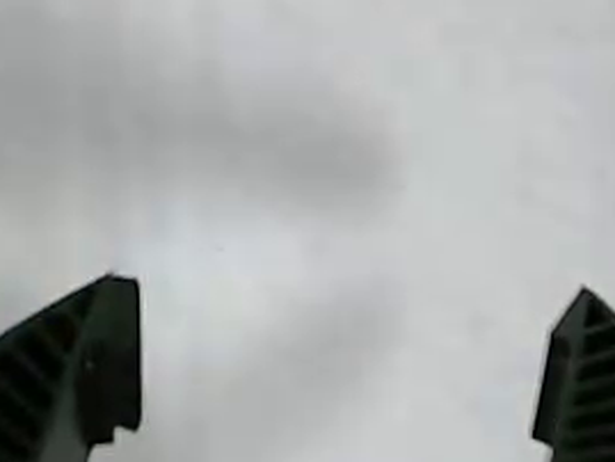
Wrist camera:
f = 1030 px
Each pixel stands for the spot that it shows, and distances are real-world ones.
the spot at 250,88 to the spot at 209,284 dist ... 3.0 cm
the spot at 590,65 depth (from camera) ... 14.1 cm
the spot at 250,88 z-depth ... 13.8 cm
